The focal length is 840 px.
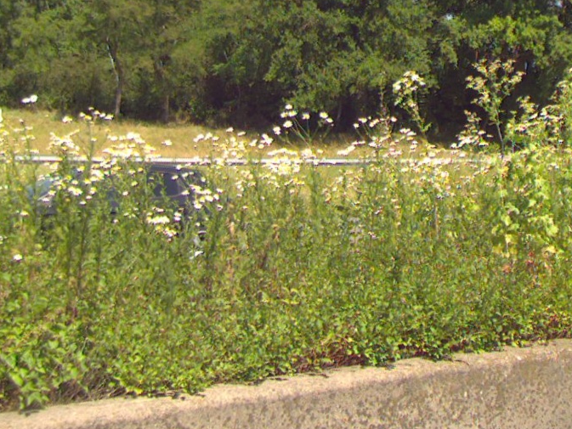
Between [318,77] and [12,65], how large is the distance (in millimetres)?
38680

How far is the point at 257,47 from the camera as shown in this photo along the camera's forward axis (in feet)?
194

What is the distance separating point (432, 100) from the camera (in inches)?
2618

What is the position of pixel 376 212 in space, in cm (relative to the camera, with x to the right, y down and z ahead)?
(40, -1, 371)

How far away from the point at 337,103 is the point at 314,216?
60.1 meters

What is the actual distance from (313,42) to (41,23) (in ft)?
106

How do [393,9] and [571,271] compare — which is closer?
[571,271]

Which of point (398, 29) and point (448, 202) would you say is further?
point (398, 29)

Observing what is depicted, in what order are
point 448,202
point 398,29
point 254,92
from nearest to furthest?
1. point 448,202
2. point 398,29
3. point 254,92

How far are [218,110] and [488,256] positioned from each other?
220 feet

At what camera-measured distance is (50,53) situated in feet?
244

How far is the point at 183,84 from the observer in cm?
7548

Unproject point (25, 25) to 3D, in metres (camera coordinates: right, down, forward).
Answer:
(-23.24, -16.18, 72.56)

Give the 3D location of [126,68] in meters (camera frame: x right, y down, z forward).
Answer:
(-12.51, -10.95, 64.17)

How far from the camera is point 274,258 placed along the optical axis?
12.0 feet

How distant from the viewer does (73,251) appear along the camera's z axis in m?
3.26

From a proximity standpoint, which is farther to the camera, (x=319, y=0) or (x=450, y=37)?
(x=319, y=0)

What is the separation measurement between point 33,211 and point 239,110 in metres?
64.8

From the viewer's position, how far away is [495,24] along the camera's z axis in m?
54.4

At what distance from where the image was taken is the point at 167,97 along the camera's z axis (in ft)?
244

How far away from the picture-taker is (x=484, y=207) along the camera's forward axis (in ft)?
12.9

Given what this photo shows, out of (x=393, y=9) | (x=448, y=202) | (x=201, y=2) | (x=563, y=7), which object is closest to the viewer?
(x=448, y=202)

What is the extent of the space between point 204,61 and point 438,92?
19836 millimetres
